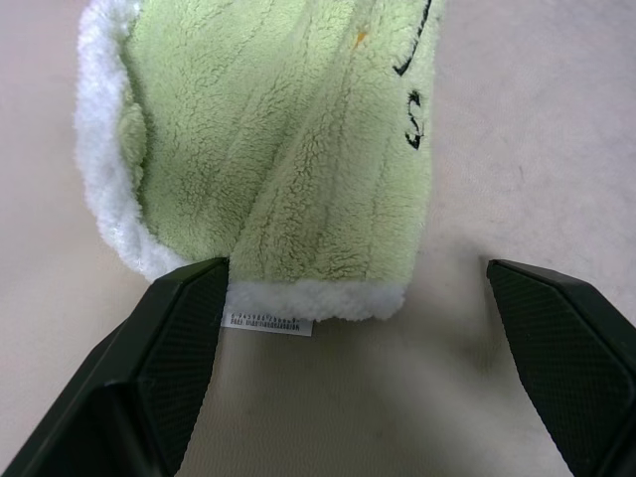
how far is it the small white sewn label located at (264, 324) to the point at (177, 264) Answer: 2.8 cm
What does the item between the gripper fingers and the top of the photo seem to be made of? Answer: It seems to be made of soft, fluffy plush fabric.
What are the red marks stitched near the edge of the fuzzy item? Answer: The stitched marks are black, not red.
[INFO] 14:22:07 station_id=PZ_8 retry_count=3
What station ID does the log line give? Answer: PZ_8
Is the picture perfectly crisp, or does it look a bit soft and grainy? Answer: It looks a bit soft and grainy.
